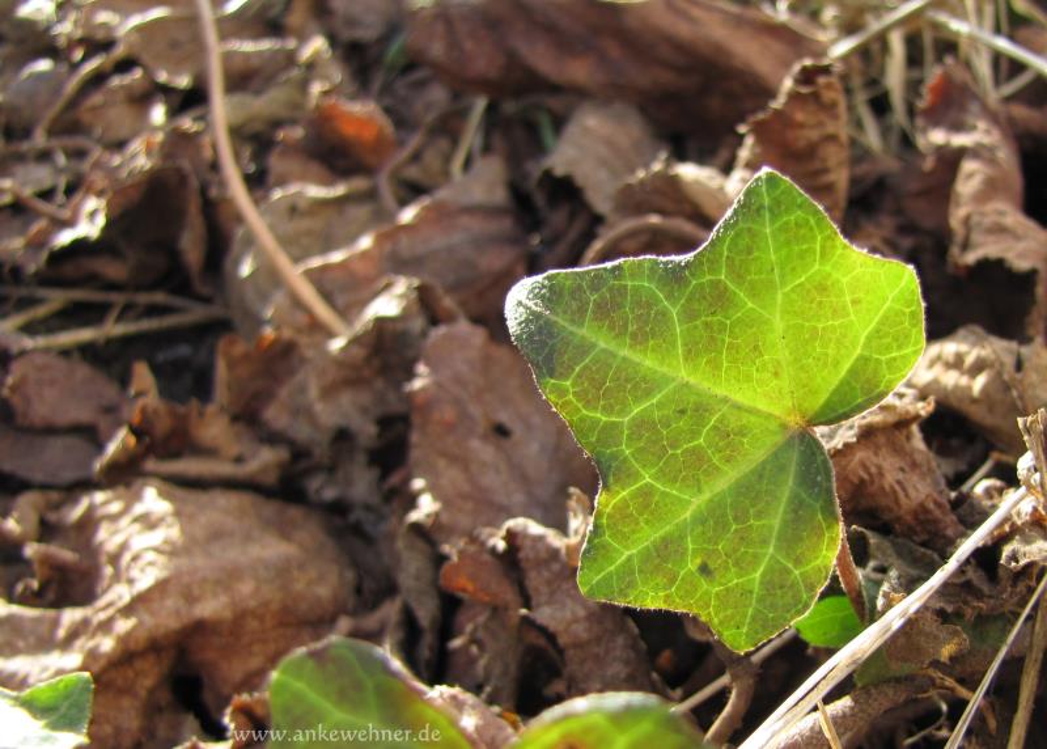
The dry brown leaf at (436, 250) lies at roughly 6.9 inches from the camera.
